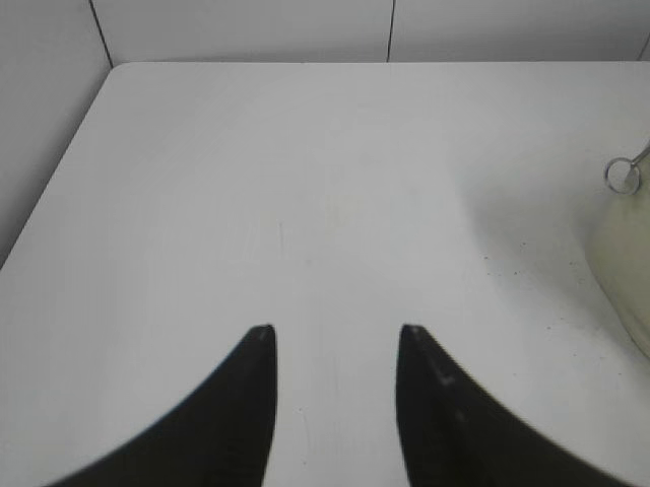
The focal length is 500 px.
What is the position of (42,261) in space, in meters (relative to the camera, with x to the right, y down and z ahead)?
(-0.254, 0.031, 0.453)

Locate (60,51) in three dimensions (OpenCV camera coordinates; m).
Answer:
(-0.306, -0.203, 0.582)

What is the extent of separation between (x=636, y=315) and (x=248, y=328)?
11.99 inches

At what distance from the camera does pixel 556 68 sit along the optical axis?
68.6 centimetres

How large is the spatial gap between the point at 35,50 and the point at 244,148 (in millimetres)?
239

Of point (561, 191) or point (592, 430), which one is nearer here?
point (592, 430)

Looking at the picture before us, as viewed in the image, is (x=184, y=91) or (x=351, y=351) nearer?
(x=351, y=351)

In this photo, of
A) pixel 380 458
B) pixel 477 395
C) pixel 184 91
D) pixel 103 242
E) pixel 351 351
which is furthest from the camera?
pixel 184 91

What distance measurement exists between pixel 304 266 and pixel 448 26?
442mm

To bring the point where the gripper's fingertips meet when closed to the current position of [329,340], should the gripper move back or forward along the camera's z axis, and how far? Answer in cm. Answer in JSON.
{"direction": "forward", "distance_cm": 27.9}

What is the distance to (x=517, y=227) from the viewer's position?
0.487 meters

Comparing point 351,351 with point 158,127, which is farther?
point 158,127

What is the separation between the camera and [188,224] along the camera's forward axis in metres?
0.484

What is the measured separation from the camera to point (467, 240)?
0.474m

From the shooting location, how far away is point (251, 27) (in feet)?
2.234

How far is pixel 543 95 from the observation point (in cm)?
64.2

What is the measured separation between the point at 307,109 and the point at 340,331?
1.040ft

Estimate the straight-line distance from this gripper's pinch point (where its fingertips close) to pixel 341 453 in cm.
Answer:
25.2

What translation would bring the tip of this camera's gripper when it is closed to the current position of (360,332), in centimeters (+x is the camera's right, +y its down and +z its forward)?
(2.6, 5.4, 28.4)

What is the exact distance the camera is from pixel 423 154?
56.0 centimetres

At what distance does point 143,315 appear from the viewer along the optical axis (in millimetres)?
415

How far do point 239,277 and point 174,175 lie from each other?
0.161 meters

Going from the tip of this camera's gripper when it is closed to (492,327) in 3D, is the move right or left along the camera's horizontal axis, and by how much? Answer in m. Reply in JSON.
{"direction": "right", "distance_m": 0.134}

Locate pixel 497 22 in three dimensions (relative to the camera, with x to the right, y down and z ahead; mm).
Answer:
(239, -284, 700)

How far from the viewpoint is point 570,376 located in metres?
0.382

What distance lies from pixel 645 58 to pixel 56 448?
0.884 meters

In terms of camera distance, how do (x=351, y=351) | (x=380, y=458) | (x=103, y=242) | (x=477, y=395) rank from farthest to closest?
(x=103, y=242), (x=351, y=351), (x=380, y=458), (x=477, y=395)
